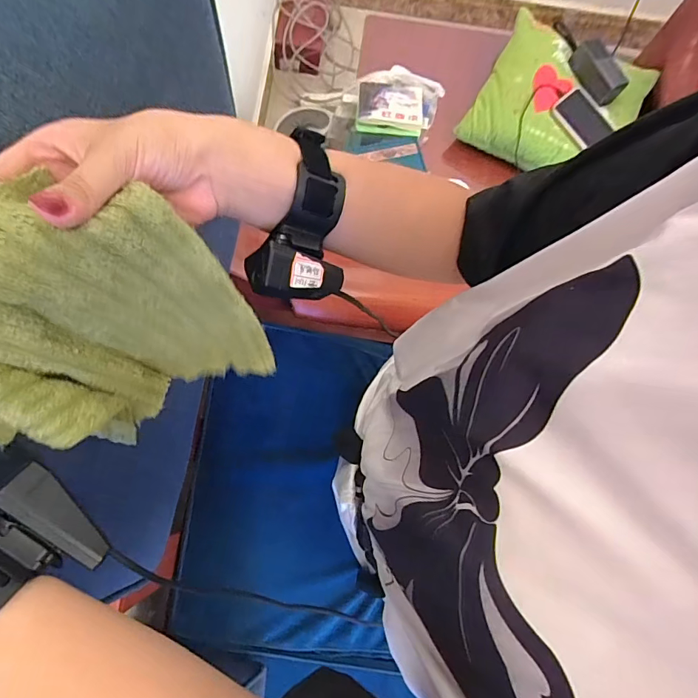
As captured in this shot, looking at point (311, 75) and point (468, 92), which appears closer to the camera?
point (468, 92)

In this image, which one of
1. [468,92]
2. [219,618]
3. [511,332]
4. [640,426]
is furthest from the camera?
[468,92]

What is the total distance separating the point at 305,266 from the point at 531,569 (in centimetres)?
22.6

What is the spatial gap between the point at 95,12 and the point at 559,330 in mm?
374

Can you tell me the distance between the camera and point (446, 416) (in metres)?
0.292

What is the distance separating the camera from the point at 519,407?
0.238 m

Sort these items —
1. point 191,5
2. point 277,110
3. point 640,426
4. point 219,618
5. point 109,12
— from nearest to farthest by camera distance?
point 640,426, point 109,12, point 191,5, point 219,618, point 277,110

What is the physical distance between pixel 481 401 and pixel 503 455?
0.130 ft

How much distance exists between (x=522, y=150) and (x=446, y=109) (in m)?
0.340

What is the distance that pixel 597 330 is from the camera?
0.723 ft

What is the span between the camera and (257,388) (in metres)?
0.906

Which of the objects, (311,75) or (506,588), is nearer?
(506,588)

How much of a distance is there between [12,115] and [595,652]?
1.337 ft

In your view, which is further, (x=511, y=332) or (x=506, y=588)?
(x=511, y=332)

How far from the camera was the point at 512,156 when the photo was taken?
1052 mm

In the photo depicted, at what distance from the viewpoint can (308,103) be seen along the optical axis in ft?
5.529

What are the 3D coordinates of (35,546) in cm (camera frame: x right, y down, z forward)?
(-17.4, 11.0, 20.6)

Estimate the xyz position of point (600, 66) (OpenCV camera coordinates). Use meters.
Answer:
(0.524, -0.585, 1.050)

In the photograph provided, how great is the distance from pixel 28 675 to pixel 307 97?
6.065ft

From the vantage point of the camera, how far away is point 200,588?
769mm

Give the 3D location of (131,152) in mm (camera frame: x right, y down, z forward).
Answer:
(-111, -97, 221)

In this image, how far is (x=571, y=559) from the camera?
0.179 meters

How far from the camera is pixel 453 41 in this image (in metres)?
1.171
